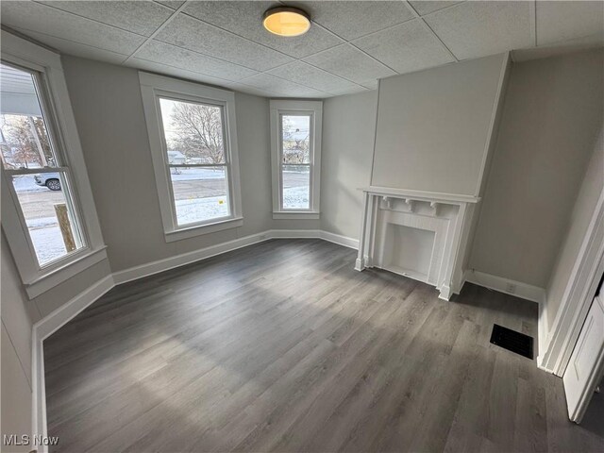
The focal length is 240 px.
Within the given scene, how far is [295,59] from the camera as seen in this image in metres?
2.42

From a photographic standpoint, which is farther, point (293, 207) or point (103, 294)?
point (293, 207)

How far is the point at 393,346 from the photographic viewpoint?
205 centimetres

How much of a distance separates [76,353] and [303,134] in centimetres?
395

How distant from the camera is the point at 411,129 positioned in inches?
109

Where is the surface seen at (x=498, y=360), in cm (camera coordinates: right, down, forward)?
(156, 106, 193)

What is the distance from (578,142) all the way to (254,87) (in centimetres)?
365

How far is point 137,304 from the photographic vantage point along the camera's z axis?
8.43ft

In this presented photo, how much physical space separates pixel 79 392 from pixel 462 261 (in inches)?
142

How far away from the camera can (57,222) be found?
232 centimetres

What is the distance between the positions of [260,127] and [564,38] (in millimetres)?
3525

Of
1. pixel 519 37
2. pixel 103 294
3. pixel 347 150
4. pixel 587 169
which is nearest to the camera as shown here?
pixel 519 37

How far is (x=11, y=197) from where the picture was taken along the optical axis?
187 cm

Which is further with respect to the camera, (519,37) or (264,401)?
(519,37)

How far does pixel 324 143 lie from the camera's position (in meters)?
4.26

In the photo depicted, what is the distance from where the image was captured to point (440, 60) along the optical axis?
2.36m

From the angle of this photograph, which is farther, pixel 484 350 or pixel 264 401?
pixel 484 350

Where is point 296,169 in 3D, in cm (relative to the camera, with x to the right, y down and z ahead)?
(-9, -104, 443)

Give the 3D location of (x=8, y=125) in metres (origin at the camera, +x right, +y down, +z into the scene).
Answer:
(-2.31, -0.80, 1.92)

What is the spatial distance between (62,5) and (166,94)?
1.49 m

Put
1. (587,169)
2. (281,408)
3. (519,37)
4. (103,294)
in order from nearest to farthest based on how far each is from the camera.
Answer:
1. (281,408)
2. (519,37)
3. (587,169)
4. (103,294)

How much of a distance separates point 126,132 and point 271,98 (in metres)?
2.24

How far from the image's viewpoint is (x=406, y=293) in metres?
2.87
